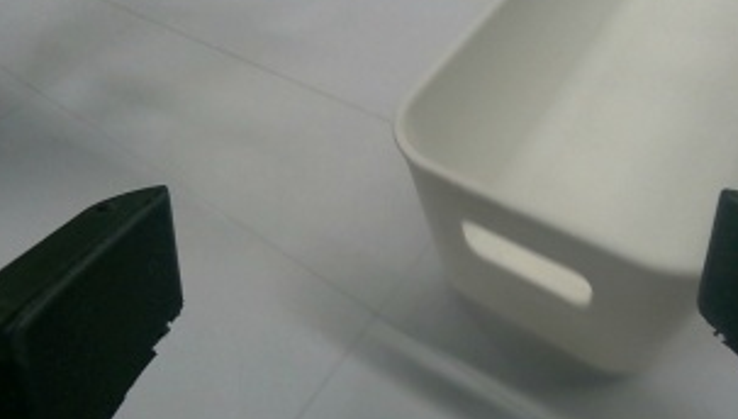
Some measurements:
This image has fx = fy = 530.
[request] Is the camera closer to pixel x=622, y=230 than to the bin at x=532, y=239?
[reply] no
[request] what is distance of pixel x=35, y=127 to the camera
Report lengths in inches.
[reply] The camera is 13.8 inches from pixel x=35, y=127.
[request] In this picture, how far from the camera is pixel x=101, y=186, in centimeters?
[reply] About 30.6 centimeters from the camera.
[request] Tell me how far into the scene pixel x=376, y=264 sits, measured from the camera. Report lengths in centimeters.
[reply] Depth: 24.1 centimeters.
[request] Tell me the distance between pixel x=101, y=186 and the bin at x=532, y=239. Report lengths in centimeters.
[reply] Looks like 25.8 centimeters.
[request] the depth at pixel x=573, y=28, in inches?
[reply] It's about 9.8 inches away.
